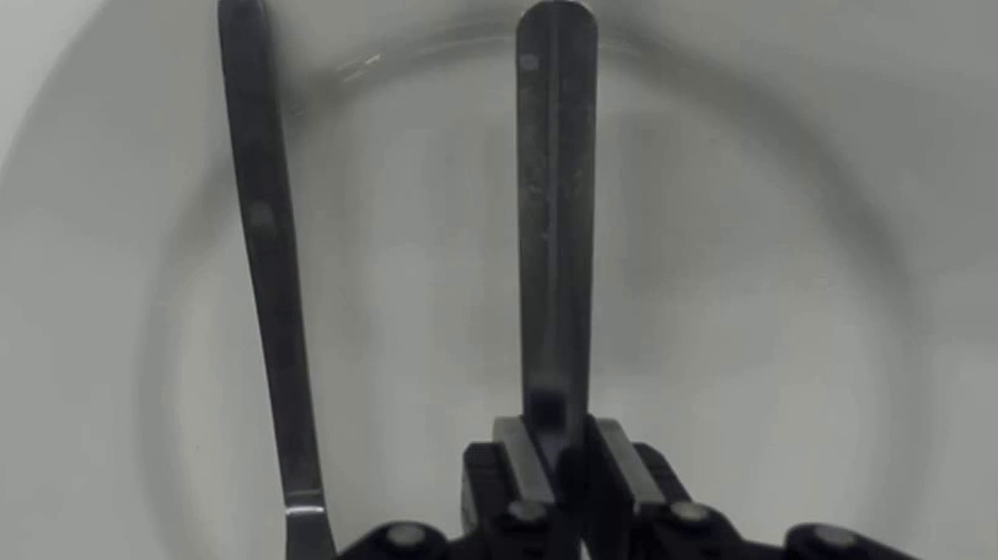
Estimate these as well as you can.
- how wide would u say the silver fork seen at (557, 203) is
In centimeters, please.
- 1.4 cm
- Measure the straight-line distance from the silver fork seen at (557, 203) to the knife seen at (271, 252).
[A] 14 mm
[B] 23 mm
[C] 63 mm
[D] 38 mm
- C
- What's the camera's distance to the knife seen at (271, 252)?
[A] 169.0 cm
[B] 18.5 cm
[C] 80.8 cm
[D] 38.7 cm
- B
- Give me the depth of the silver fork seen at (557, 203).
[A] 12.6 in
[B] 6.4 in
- B
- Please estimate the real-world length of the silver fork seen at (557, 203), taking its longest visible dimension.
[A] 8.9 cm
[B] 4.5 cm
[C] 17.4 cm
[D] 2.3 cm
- A
